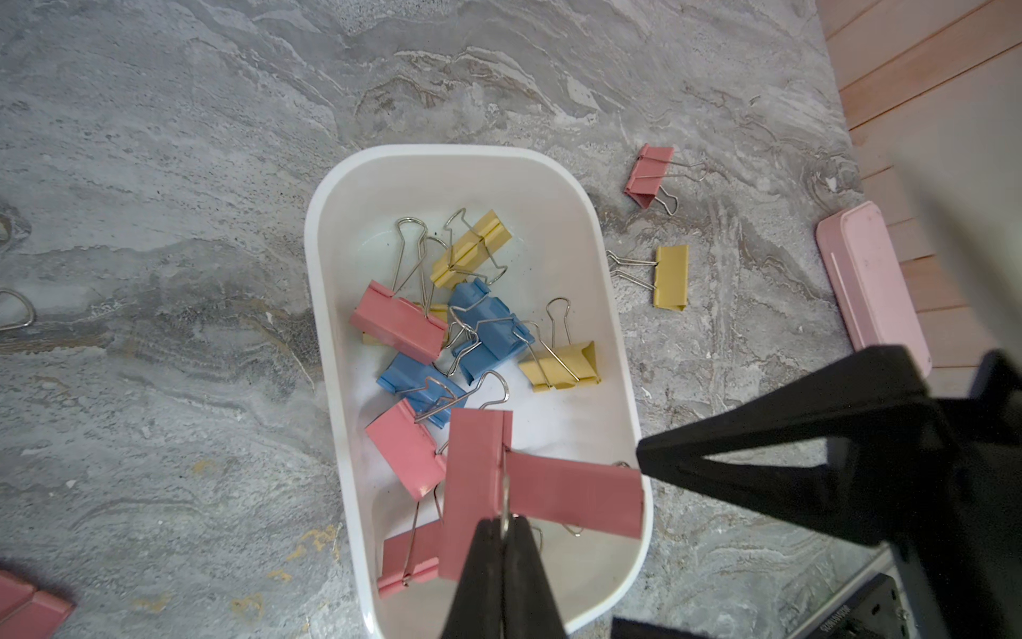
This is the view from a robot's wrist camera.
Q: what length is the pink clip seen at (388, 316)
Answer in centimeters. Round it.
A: 5 cm
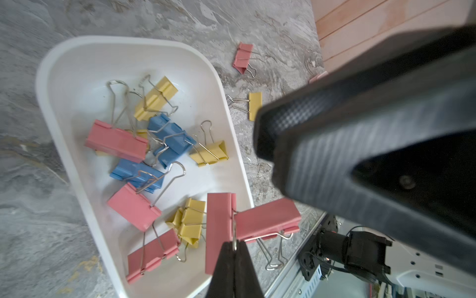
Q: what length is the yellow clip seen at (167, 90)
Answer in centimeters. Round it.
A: 5 cm
